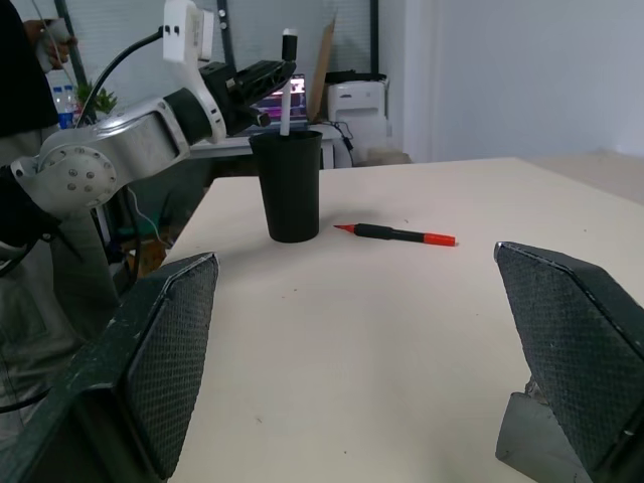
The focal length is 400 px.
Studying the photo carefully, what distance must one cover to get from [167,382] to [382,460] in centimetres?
16.9

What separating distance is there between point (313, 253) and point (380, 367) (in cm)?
19.1

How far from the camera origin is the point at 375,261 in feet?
1.333

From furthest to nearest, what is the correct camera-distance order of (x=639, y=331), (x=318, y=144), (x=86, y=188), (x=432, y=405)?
(x=318, y=144), (x=86, y=188), (x=432, y=405), (x=639, y=331)

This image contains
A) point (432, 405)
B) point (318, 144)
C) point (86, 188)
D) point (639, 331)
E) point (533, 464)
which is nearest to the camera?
point (639, 331)

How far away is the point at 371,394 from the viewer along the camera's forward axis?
0.786ft

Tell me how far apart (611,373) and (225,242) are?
1.446ft

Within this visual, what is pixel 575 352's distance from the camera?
2.79 inches

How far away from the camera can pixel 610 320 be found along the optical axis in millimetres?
63

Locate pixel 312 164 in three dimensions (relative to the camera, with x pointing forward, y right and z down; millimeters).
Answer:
(424, -3, -82)

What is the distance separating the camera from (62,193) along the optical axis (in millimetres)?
315

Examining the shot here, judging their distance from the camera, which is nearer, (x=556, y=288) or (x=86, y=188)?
(x=556, y=288)

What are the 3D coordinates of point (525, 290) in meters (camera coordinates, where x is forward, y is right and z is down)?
(0.088, 0.047, 0.011)

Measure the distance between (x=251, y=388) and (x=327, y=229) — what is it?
0.263 m

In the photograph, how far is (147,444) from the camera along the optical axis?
62 mm

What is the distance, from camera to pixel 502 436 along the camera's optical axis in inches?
7.22

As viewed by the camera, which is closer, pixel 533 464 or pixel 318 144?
pixel 533 464

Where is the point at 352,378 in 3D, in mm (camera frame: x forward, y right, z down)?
(253, 24, 88)

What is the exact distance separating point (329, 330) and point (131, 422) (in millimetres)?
251

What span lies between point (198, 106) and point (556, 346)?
32.7 centimetres

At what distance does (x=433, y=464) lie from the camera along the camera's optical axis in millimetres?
196

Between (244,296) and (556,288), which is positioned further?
(244,296)

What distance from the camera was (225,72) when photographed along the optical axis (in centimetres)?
34.6
